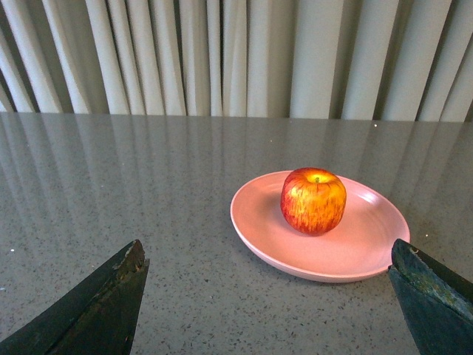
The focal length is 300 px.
Q: Using the camera's axis convention (x right, y up, z backward), give the vector in millimeters that goes from the gripper's fingertips to the apple.
A: (71, 2, -199)
